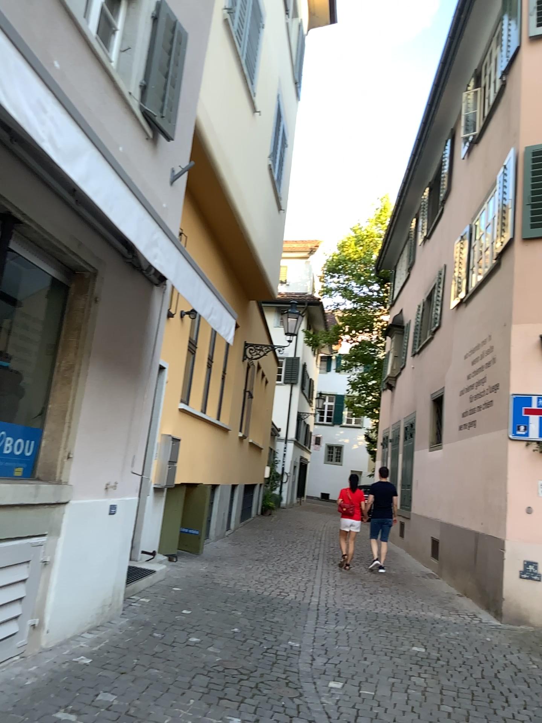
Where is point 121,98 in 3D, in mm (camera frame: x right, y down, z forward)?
(-1112, -1907, 4496)

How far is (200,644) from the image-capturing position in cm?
457

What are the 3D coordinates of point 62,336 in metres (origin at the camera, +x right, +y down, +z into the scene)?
(-1.50, -0.13, 4.34)

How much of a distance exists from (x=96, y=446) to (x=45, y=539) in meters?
0.84

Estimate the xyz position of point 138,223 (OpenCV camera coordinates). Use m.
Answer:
(-0.65, -0.65, 2.98)

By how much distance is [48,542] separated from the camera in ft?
12.9

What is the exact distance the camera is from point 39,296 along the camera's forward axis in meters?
4.67

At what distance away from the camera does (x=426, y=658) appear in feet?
16.3

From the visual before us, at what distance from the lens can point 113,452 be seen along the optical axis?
486 centimetres

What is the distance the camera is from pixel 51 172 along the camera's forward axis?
367 cm

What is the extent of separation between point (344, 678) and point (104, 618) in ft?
6.42

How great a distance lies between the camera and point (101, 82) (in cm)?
414

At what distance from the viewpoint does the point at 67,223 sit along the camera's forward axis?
407 centimetres

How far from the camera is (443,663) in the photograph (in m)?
4.88

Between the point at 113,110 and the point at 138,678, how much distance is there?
3.83 metres
